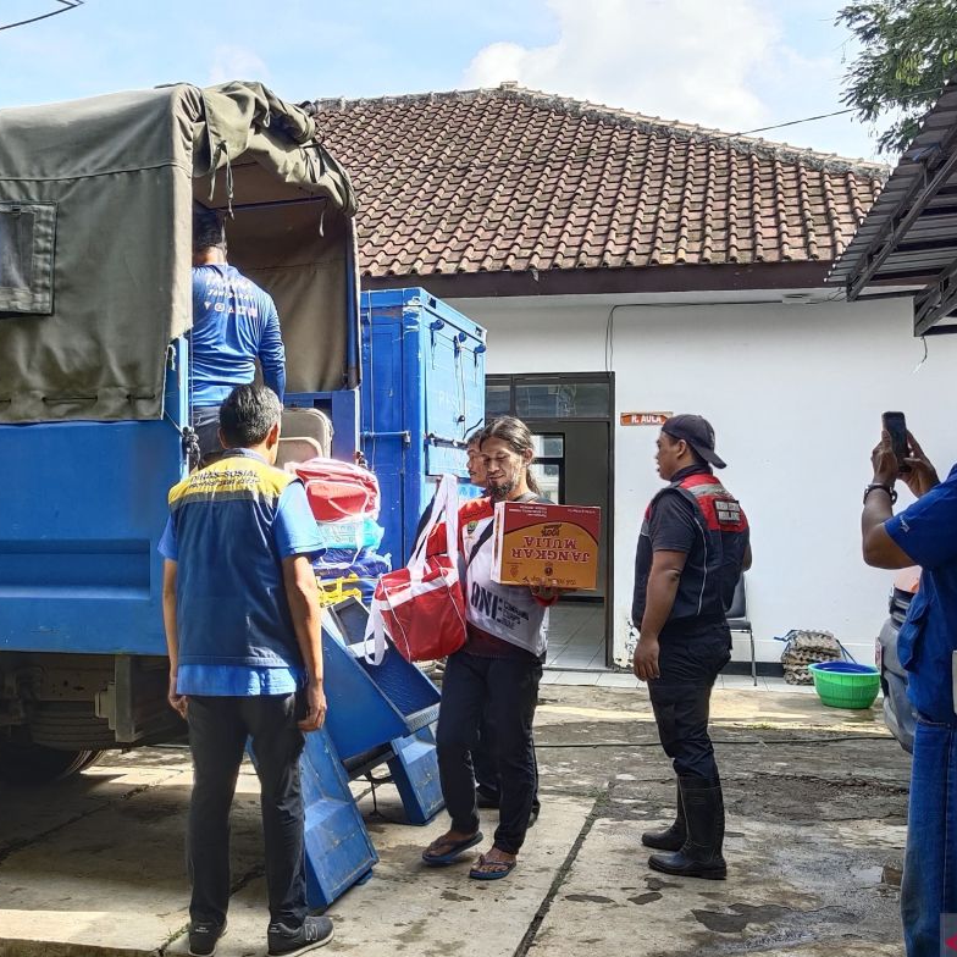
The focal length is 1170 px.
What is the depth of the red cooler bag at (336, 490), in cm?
490.2
